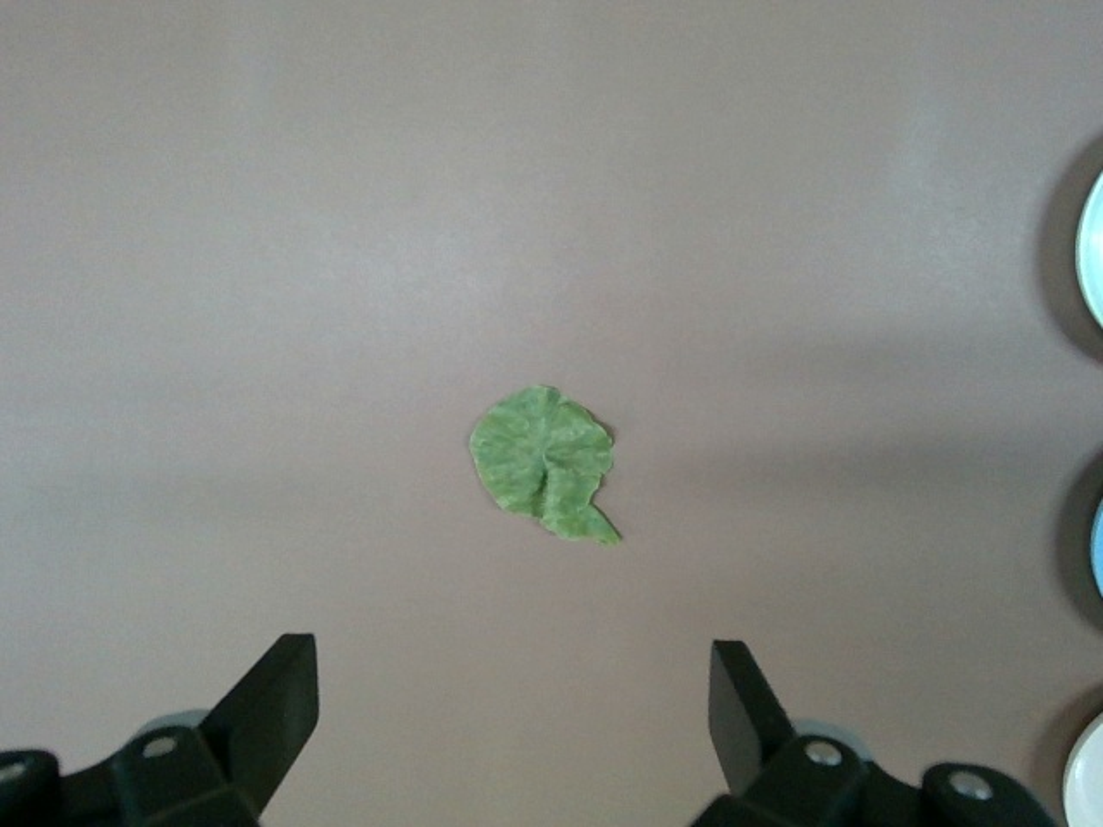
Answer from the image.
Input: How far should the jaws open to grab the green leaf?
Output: Around 11.0 centimetres
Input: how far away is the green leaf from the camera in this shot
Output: Around 54.9 centimetres
